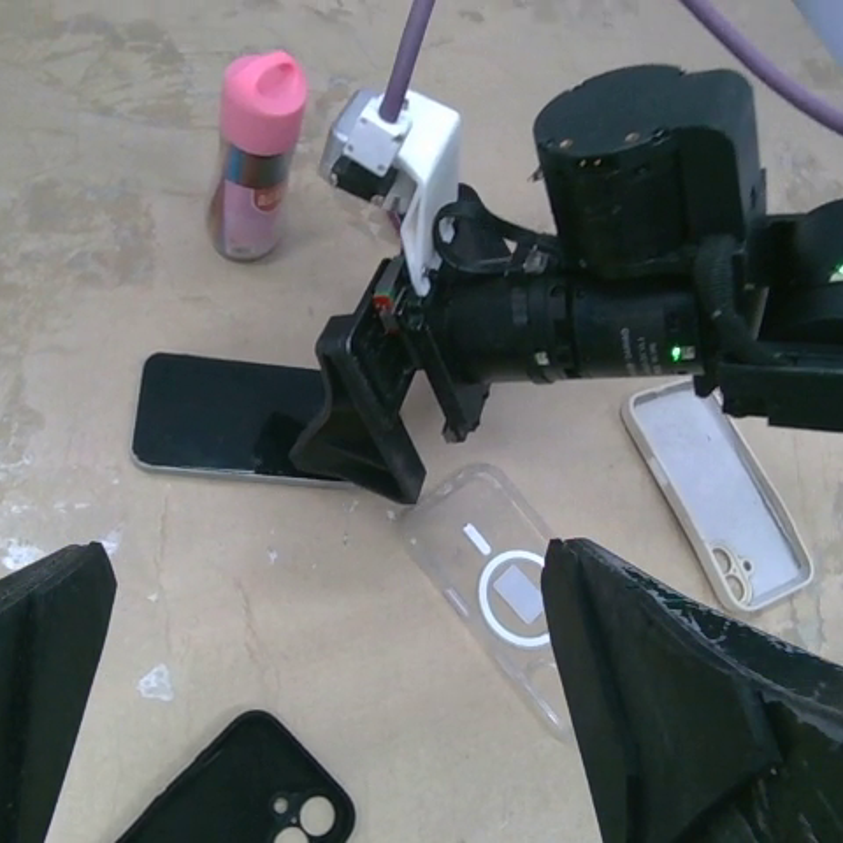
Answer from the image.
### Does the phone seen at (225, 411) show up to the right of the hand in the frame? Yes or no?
no

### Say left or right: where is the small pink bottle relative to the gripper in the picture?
left

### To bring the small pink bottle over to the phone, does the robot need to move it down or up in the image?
down

